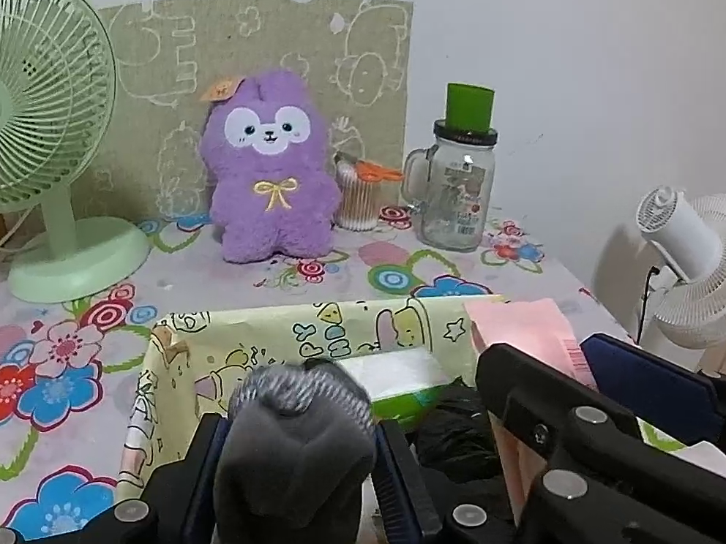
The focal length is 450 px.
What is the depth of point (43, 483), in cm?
24.3
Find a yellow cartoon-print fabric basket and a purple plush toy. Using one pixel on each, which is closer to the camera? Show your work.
Yellow cartoon-print fabric basket: at (200, 356), depth ≈ 23.3 cm
Purple plush toy: at (264, 142), depth ≈ 44.0 cm
Compare the depths: 23.3 < 44.0
Answer: yellow cartoon-print fabric basket
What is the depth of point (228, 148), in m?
0.447
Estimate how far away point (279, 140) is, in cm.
44.3
